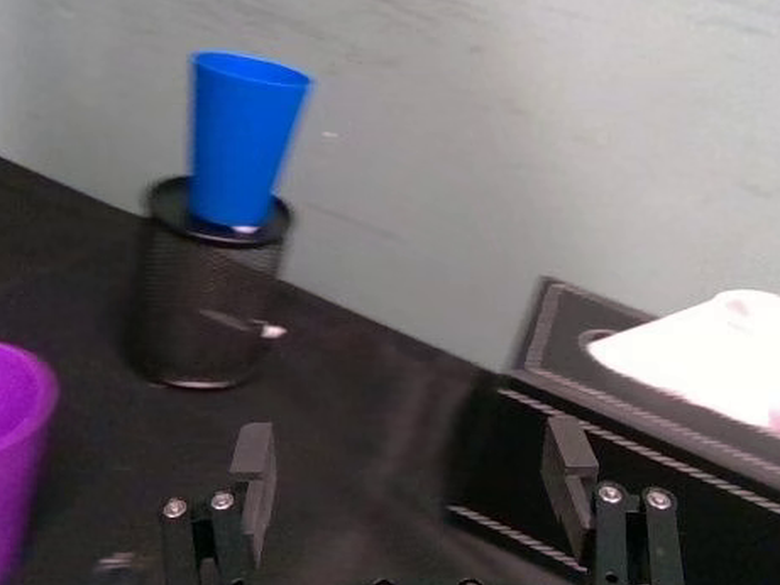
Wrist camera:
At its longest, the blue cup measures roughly 3.7 inches.
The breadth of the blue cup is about 1.9 inches.
